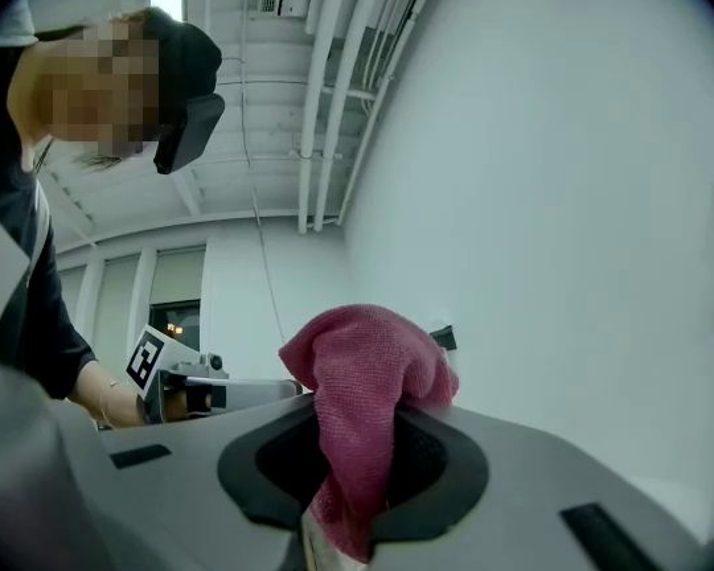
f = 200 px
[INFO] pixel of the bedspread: No bedspread in this image
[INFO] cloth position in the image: (360,407)
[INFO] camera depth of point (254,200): 5.9 ft
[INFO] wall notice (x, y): Not in the image
